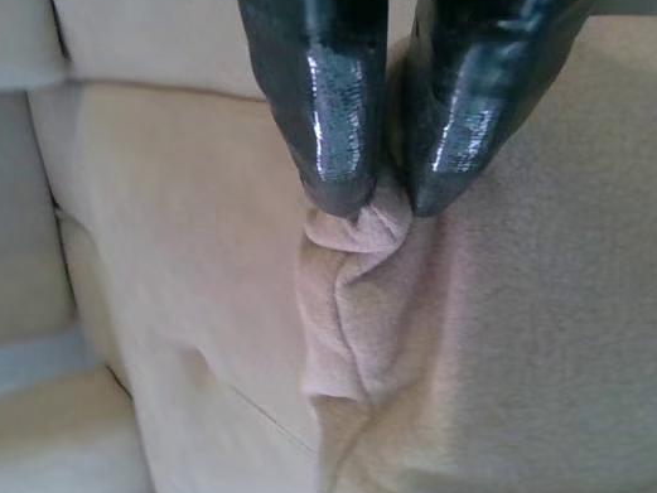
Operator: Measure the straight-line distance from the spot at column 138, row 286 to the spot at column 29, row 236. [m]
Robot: 0.496 m
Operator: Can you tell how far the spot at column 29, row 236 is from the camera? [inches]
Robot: 39.6 in
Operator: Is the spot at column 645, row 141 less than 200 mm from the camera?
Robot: yes
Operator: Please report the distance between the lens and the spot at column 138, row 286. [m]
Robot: 0.657 m
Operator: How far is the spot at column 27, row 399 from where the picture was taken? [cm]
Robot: 91.7 cm
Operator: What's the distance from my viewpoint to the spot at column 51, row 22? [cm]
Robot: 65.5 cm
